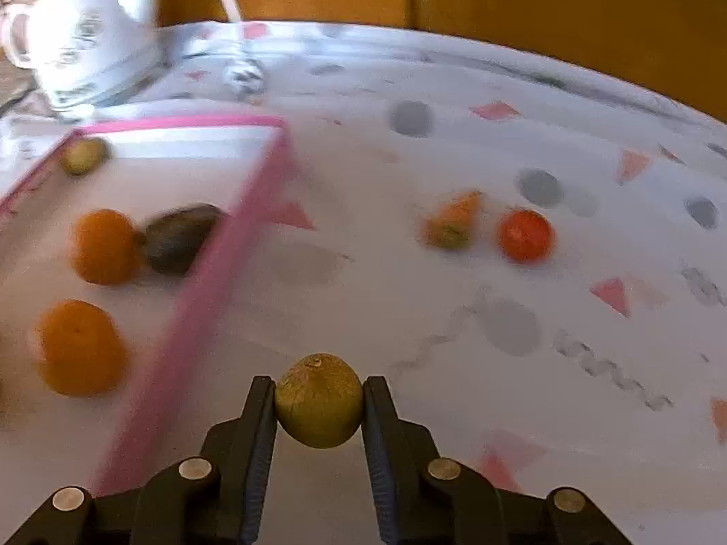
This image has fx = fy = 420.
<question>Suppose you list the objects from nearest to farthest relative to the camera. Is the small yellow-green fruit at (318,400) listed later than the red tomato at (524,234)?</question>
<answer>no</answer>
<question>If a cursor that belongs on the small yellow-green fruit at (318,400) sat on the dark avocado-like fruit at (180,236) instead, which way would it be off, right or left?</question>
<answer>left</answer>
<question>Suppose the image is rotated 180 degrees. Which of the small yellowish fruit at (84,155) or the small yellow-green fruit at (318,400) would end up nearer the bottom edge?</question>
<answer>the small yellowish fruit</answer>
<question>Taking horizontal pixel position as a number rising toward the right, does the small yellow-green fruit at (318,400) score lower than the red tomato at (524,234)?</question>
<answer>yes</answer>
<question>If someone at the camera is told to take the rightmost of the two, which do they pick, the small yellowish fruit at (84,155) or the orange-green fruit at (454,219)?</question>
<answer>the orange-green fruit</answer>
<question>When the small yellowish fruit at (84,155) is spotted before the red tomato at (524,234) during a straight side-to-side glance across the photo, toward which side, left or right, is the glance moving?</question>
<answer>right</answer>
